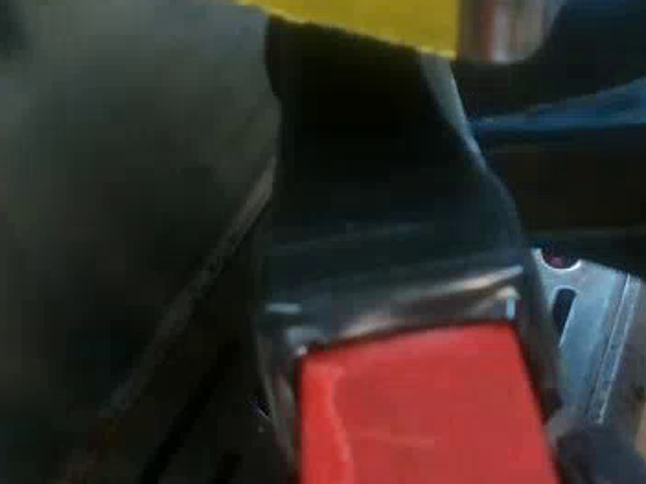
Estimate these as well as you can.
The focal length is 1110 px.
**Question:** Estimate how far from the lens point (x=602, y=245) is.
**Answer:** About 19.8 centimeters.

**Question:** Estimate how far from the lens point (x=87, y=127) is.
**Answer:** About 25.0 centimeters.

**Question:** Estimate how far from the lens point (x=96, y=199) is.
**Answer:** About 26.1 centimeters.

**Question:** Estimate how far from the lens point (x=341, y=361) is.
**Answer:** About 9.4 centimeters.

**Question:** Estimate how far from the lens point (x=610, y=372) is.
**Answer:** About 29.0 centimeters.

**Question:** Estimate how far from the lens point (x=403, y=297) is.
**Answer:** About 9.6 centimeters.

